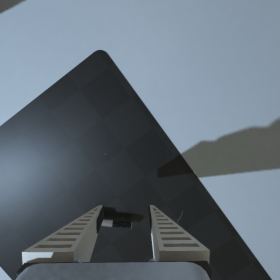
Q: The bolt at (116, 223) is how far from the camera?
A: It's roughly 18.7 cm from the lens.
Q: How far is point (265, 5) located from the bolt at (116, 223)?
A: Just about 30.1 cm.
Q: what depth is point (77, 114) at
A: Roughly 18.8 cm from the viewpoint.
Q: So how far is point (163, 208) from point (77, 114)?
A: Close to 15.6 cm.
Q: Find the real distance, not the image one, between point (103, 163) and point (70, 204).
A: I'd say 6.7 cm.
